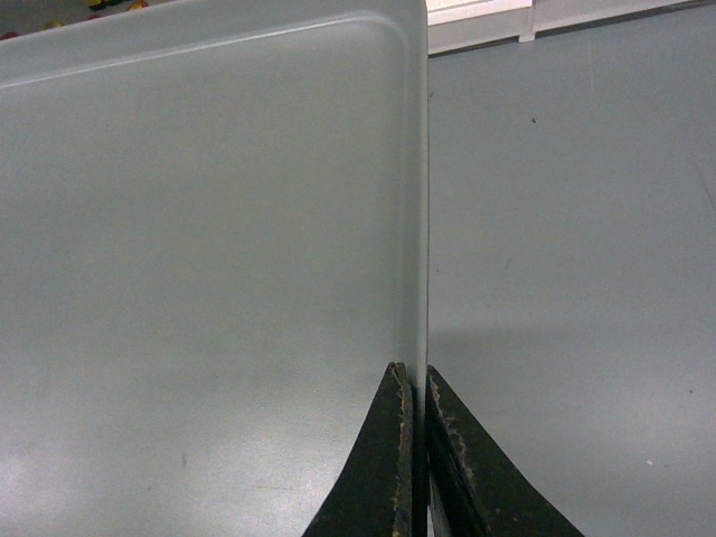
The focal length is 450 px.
The z-distance from the camera to the silver tray located at <201, 225> is 143 millimeters.
The z-distance from the camera to pixel <265, 520> is 102 millimeters.
The z-distance from the camera to pixel <469, 489> is 65 millimeters.
The z-distance from the camera to pixel <406, 66> is 147 millimeters.
The z-distance from the camera to pixel <223, 147> is 157 millimeters.
